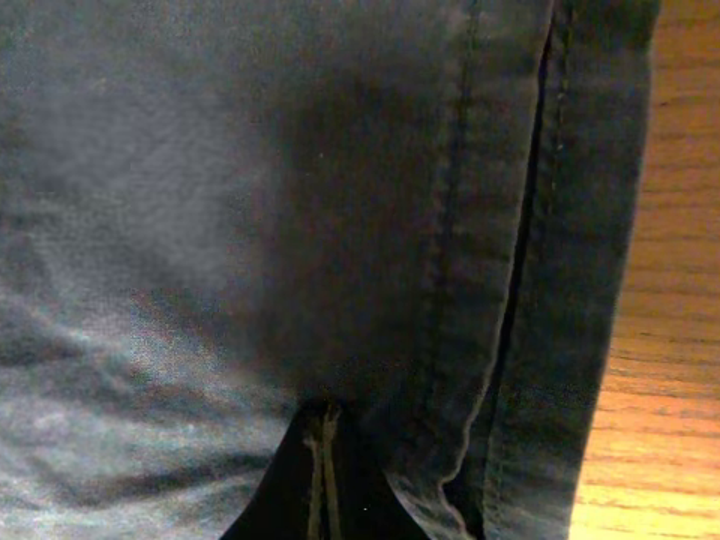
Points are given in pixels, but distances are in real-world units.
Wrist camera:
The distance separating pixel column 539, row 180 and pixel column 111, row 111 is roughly 7.5 centimeters.
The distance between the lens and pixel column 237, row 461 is 10.1 centimeters.
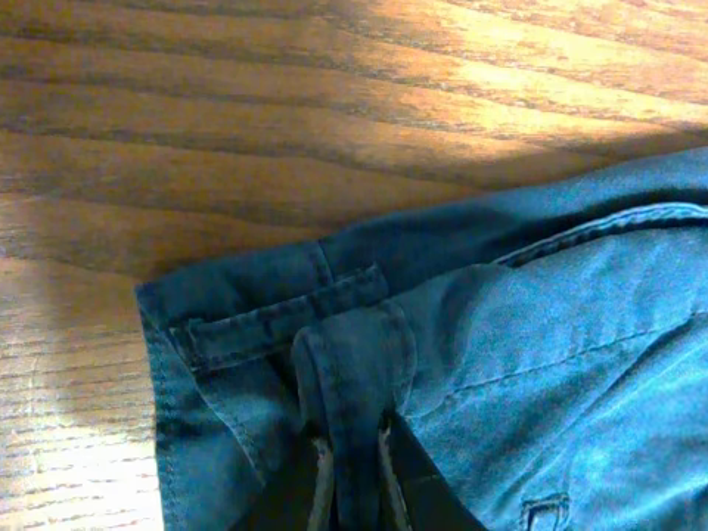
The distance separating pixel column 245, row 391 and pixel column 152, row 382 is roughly 2.4 centimeters.
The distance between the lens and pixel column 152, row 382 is 11.3 centimeters.
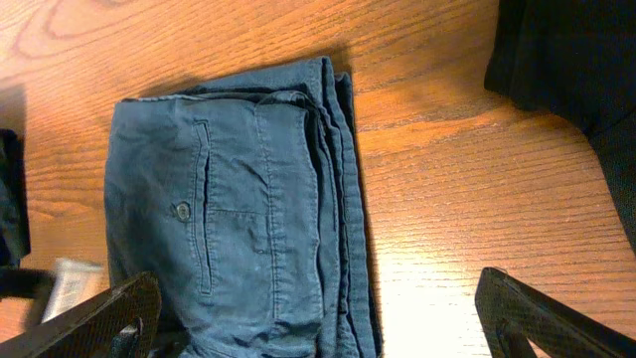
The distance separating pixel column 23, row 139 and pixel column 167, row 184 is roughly 33.2 centimeters.
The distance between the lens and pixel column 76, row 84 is 39.5 centimeters.
